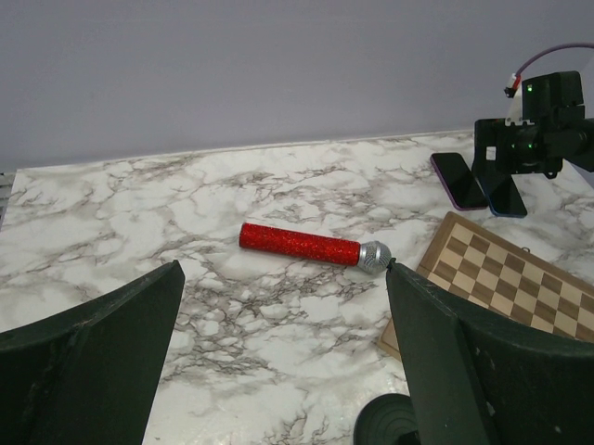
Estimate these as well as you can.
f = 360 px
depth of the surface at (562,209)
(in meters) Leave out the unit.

0.715

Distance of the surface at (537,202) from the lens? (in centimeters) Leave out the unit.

71.8

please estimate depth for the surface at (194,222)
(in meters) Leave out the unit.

0.596

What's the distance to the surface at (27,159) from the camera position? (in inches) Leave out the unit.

24.5

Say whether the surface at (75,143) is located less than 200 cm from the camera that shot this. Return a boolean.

True

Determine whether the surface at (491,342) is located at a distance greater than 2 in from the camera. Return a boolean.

True

